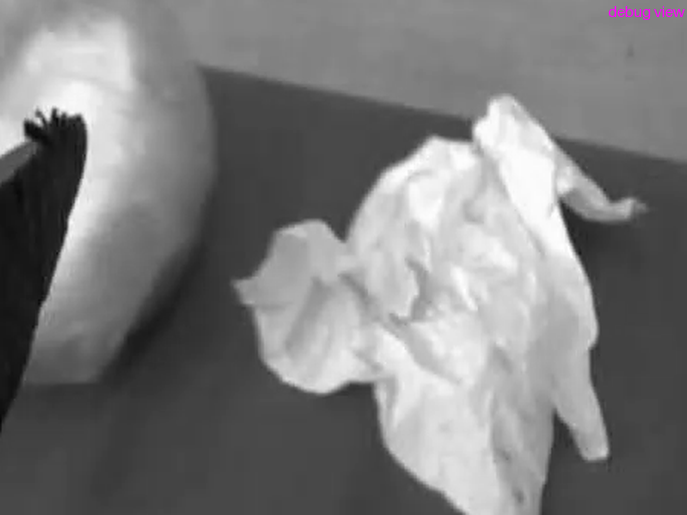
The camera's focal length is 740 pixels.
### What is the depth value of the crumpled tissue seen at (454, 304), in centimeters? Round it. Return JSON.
{"result_cm": 21}

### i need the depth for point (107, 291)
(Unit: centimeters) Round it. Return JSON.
{"result_cm": 19}

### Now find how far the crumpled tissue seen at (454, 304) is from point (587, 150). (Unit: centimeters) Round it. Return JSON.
{"result_cm": 10}

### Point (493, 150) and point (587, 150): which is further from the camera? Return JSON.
{"result": "point (587, 150)"}

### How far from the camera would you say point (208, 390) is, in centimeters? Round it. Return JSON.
{"result_cm": 22}

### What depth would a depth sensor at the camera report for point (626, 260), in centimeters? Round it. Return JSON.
{"result_cm": 25}

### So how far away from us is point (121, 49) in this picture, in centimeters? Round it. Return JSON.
{"result_cm": 20}

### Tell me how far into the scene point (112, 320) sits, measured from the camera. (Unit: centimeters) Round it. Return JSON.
{"result_cm": 20}

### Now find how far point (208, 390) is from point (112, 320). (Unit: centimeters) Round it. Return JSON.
{"result_cm": 3}

